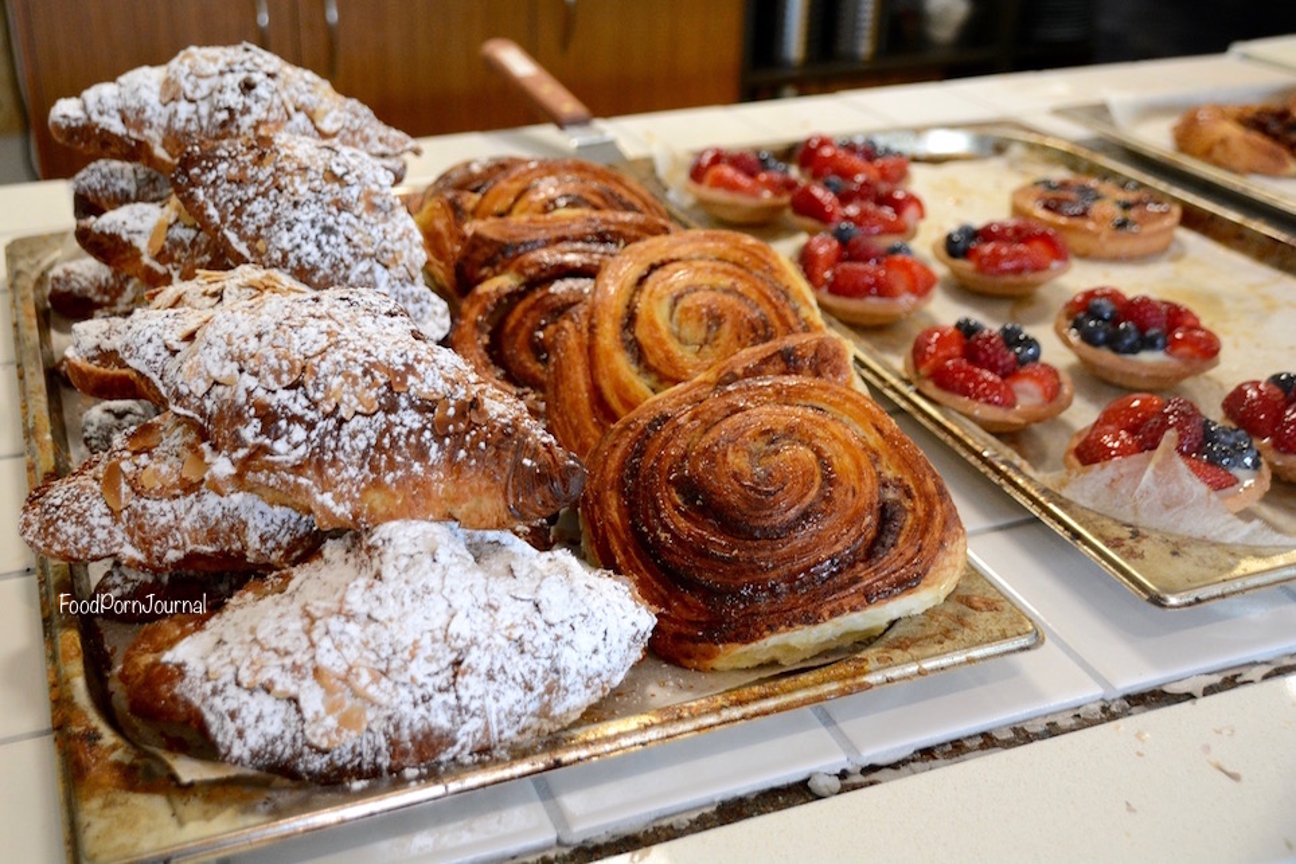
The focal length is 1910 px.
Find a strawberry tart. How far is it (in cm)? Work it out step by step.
Location: (988, 375)
Edges: (910, 350), (1070, 402)
Size in the image = √((1070 - 910)² + (402 - 350)²) = 168 px
Physical size ≈ 7.1 cm
Distance = focal length · physical size / size in the image = 1910 · 7.1 / 168 = 80.7 cm
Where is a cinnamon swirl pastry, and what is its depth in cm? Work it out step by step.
Location: (769, 519)
Edges: (584, 495), (965, 546)
Size in the image = √((965 - 584)² + (546 - 495)²) = 384 px
Physical size ≈ 13.0 cm
Distance = focal length · physical size / size in the image = 1910 · 13.0 / 384 = 64.7 cm
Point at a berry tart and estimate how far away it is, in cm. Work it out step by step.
Location: (1191, 444)
Edges: (1078, 430), (1269, 470)
Size in the image = √((1269 - 1078)² + (470 - 430)²) = 195 px
Physical size ≈ 7.6 cm
Distance = focal length · physical size / size in the image = 1910 · 7.6 / 195 = 74.4 cm
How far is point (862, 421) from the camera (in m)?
0.675
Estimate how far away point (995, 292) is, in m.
0.932
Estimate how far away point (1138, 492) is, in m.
0.717
